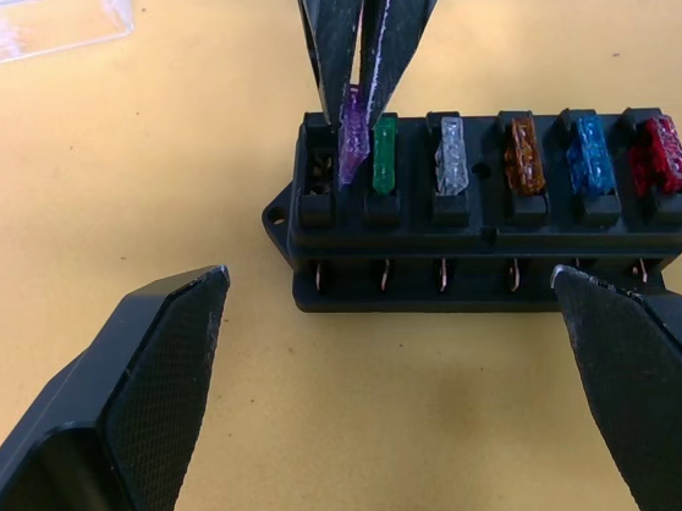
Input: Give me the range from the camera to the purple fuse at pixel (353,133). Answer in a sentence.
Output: The photo places the purple fuse at pixel (353,133) at a depth of 10.2 centimetres.
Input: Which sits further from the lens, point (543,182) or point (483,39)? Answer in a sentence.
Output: Out of point (483,39) and point (543,182), the one further from the camera is point (483,39).
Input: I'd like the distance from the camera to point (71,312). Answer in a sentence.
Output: Relative to the camera, point (71,312) sits at a depth of 13.2 centimetres.
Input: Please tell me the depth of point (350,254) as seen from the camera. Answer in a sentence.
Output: The depth of point (350,254) is 11.3 centimetres.
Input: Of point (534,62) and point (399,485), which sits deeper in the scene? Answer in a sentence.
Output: Of point (534,62) and point (399,485), the one with the larger depth is point (534,62).
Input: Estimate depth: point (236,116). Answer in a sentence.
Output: Judging by eye, point (236,116) is 16.1 centimetres from the camera.
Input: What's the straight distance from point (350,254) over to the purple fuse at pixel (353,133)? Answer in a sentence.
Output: Point (350,254) and the purple fuse at pixel (353,133) sit about 2.8 centimetres from each other.
